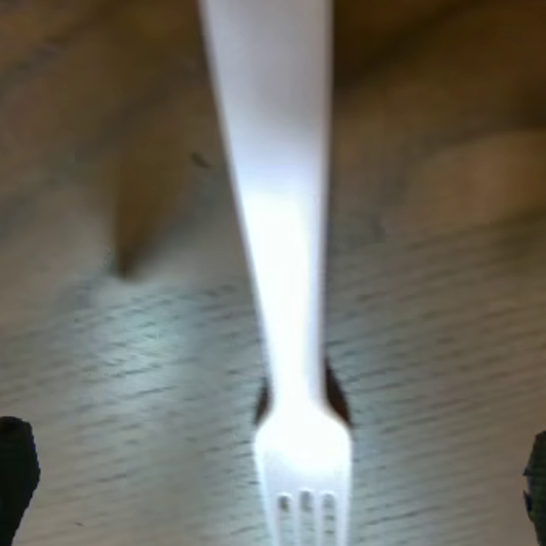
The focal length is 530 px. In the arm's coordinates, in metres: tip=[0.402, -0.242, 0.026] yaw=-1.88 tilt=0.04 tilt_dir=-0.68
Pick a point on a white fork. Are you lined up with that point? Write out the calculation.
White fork: at (266, 18)
Spot straight below the gripper: (275, 374)
Offset right in the picture ≈ -0.002 m
Offset up in the picture ≈ 0.075 m
Picture right, in the arm's axes = (cos(yaw), sin(yaw)) = (cos(-1.88), sin(-1.88)) = (-0.304, -0.953)
Picture up, in the arm's axes = (-sin(yaw), cos(yaw)) = (0.953, -0.304)
Move = offset right × picture right + offset up × picture up = -0.002 × (-0.304, -0.953) + 0.075 × (0.953, -0.304) = (0.072, -0.021) m
Goal = tip + move = (0.402, -0.242) + (0.072, -0.021) = (0.474, -0.263) m
Distance to move = √(0.072² + (-0.021)²) = 0.075 m
Lined up (within 0.02 m)? 0.075 ≥ 0.02, so no
